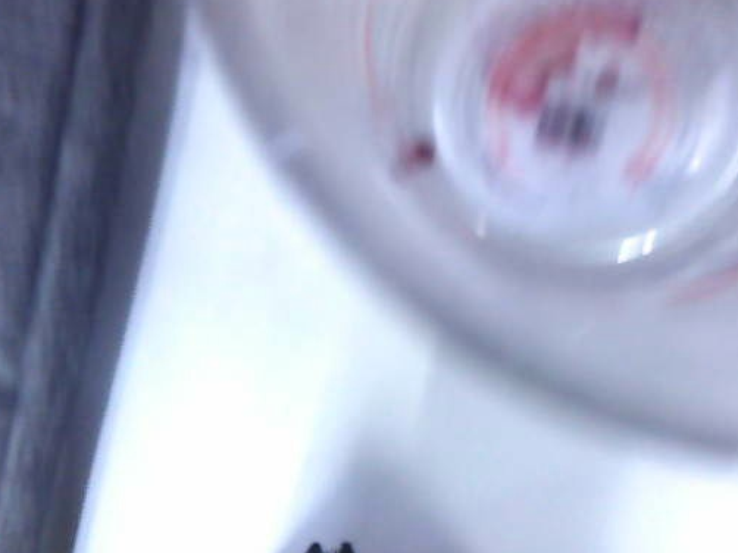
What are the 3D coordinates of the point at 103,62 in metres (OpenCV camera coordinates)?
(-0.044, -0.036, 0.114)

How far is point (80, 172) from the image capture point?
116 millimetres

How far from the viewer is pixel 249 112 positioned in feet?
0.428

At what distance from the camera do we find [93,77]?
0.114m

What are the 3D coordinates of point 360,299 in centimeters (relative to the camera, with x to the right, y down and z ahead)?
(-0.2, 0.4, 13.0)

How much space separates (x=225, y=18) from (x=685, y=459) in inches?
4.73

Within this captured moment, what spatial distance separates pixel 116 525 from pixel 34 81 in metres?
0.088

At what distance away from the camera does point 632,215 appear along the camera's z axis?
0.121 metres

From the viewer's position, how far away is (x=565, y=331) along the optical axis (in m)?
0.125

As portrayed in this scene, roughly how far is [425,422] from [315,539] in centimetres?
3.3

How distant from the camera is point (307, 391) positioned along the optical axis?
0.133 m

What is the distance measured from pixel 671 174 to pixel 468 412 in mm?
58

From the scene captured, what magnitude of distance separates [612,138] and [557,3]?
0.026 meters

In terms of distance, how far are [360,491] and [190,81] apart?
0.285ft

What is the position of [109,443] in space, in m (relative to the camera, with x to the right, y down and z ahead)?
(-0.053, 0.034, 0.139)

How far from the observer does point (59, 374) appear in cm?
12.0

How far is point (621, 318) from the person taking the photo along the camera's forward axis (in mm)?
123

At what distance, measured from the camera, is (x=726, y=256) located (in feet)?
0.392

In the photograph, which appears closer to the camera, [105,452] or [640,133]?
[640,133]
